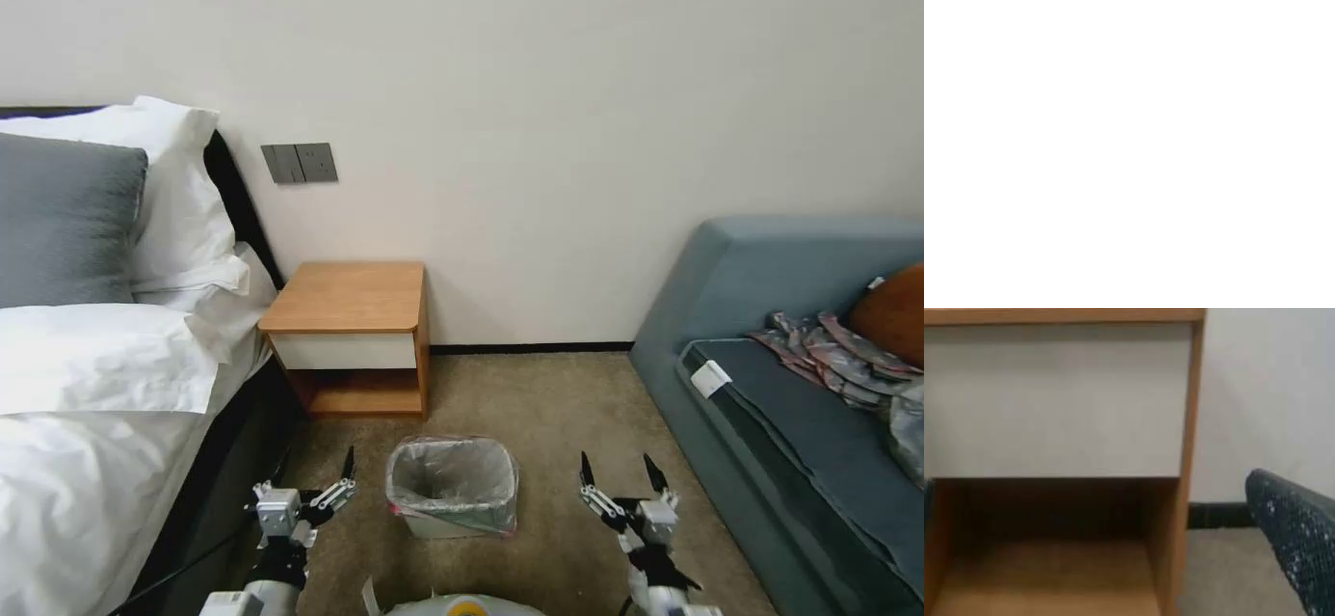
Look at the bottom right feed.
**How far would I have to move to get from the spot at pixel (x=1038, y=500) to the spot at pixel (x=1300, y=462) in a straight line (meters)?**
0.561 m

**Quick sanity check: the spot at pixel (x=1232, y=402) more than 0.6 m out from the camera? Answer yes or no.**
yes

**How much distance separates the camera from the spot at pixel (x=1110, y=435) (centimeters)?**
47.2 cm

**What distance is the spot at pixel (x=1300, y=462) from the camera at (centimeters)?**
89.0 cm

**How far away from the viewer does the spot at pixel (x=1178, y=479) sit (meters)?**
0.520 m

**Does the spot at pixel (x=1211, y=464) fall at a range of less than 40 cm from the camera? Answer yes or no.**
no

